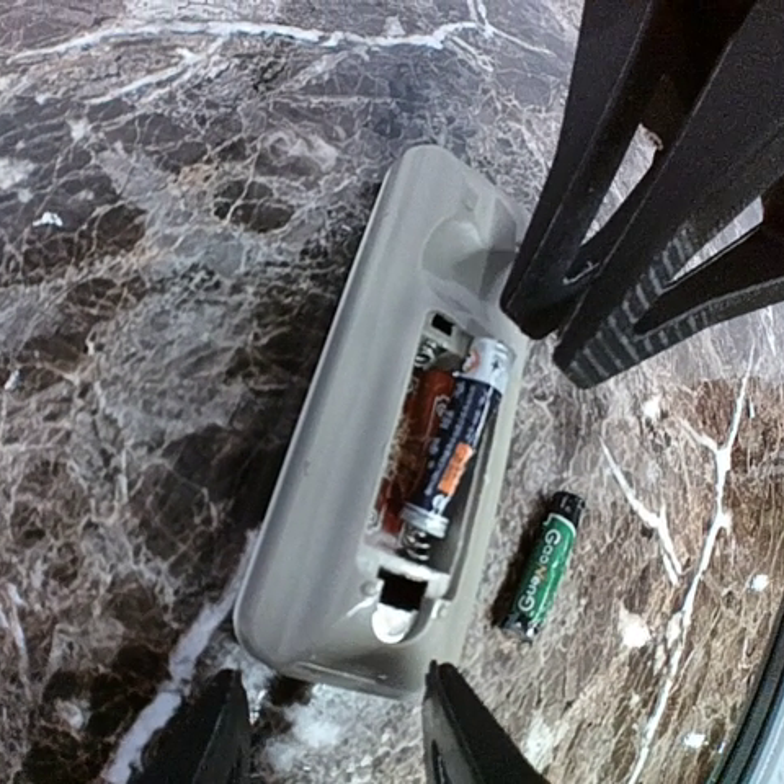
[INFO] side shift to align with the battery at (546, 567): right: 5.6 centimeters
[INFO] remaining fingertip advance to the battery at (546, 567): 4.3 centimeters
